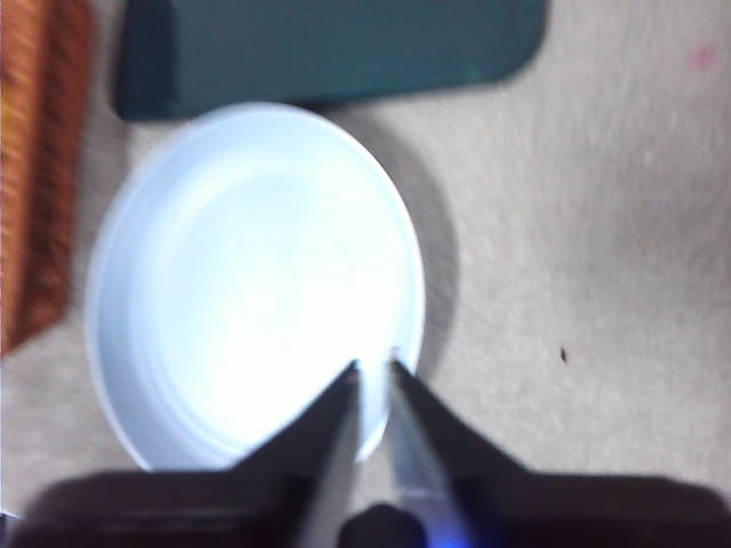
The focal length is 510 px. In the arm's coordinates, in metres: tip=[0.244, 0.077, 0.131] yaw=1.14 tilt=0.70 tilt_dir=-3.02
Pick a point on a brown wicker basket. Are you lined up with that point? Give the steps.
Brown wicker basket: pixel (47, 33)
Going straight down, the gripper lands at: (481, 391)
Offset right in the picture ≈ -0.231 m
Offset up in the picture ≈ 0.198 m
Picture right, in the arm's axes = (cos(yaw), sin(yaw)) = (cos(1.14), sin(1.14)) = (0.418, 0.909)
Picture up, in the arm's axes = (-sin(yaw), cos(yaw)) = (-0.909, 0.418)
Move = offset right · picture right + offset up · picture up = -0.231 · (0.418, 0.909) + 0.198 · (-0.909, 0.418) = (-0.277, -0.127) m
New position = tip + move = (0.244, 0.077) + (-0.277, -0.127) = (-0.033, -0.050) m
Distance to move = √((-0.277)² + (-0.127)²) = 0.305 m
Lined up (within 0.02 m)? 0.305 ≥ 0.02, so no
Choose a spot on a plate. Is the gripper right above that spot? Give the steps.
Plate: pixel (257, 267)
Going straight down, the gripper lands at: (481, 391)
Offset right in the picture ≈ -0.116 m
Offset up in the picture ≈ 0.062 m
Picture right, in the arm's axes = (cos(yaw), sin(yaw)) = (cos(1.14), sin(1.14)) = (0.418, 0.909)
Picture up, in the arm's axes = (-sin(yaw), cos(yaw)) = (-0.909, 0.418)
Move = offset right · picture right + offset up · picture up = -0.116 · (0.418, 0.909) + 0.062 · (-0.909, 0.418) = (-0.105, -0.080) m
New position = tip + move = (0.244, 0.077) + (-0.105, -0.080) = (0.139, -0.003) m
Distance to move = √((-0.105)² + (-0.080)²) = 0.132 m
Lined up (within 0.02 m)? 0.132 ≥ 0.02, so no
